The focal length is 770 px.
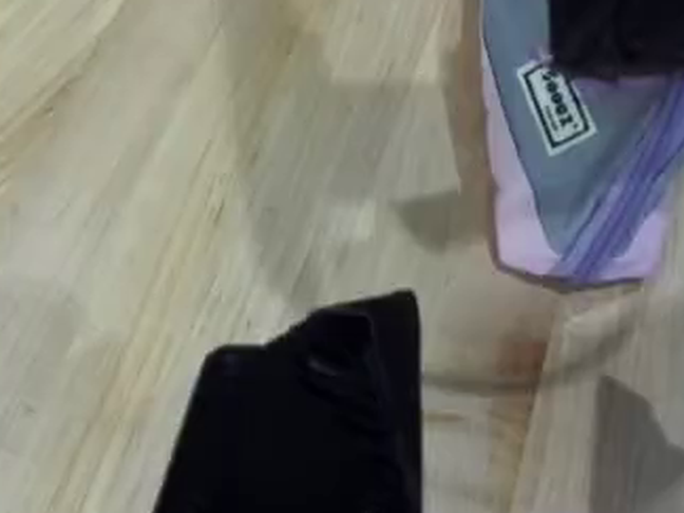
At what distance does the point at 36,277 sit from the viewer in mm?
310

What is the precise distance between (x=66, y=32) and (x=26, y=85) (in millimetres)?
31

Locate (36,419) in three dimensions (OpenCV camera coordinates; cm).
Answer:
(-10.9, 5.8, 28.9)

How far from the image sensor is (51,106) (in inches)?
13.38

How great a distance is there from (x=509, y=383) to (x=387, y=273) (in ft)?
0.22

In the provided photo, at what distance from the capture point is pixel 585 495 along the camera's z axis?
285 mm

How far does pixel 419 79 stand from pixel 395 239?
83 mm

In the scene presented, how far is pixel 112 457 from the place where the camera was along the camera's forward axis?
284 millimetres

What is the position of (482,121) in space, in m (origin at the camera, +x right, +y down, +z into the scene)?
(0.065, -0.062, 0.348)

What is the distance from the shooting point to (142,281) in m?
0.31

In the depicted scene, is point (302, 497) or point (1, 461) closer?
point (302, 497)

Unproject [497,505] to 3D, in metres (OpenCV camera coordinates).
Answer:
(0.058, 0.093, 0.282)

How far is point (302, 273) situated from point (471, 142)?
0.325 feet

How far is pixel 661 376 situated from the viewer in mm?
305

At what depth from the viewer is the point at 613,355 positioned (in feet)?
1.01

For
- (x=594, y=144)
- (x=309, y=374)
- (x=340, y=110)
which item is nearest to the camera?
(x=309, y=374)

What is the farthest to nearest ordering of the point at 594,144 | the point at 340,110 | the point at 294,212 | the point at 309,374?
the point at 340,110, the point at 294,212, the point at 594,144, the point at 309,374

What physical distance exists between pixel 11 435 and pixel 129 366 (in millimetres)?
45

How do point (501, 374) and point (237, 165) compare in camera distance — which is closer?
point (501, 374)

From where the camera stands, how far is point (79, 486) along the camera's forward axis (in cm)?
28.0

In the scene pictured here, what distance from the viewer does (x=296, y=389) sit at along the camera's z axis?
0.14m
